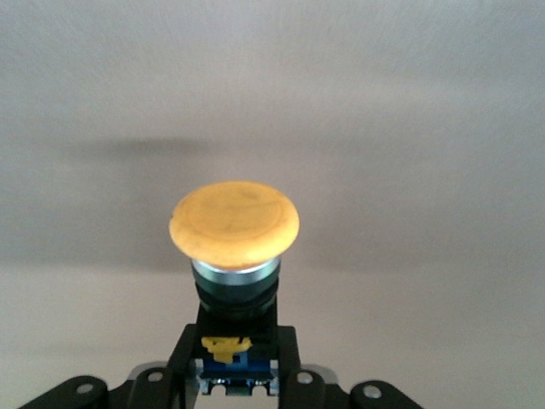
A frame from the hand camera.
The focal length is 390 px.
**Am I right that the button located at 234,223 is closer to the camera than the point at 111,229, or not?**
yes

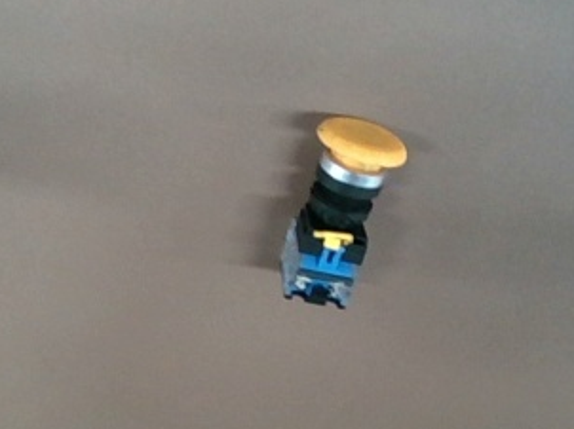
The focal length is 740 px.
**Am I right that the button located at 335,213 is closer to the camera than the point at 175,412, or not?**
yes

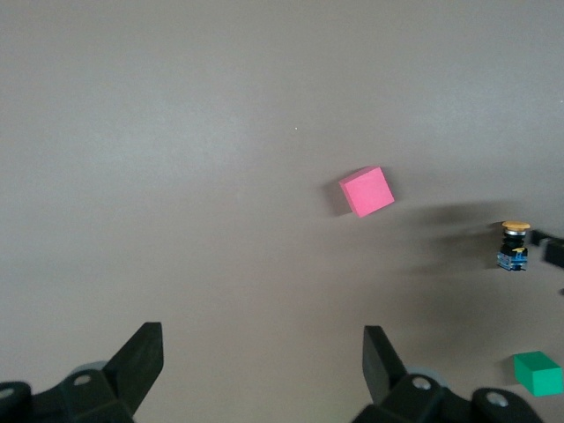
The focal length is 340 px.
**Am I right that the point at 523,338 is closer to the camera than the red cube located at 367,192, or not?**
no

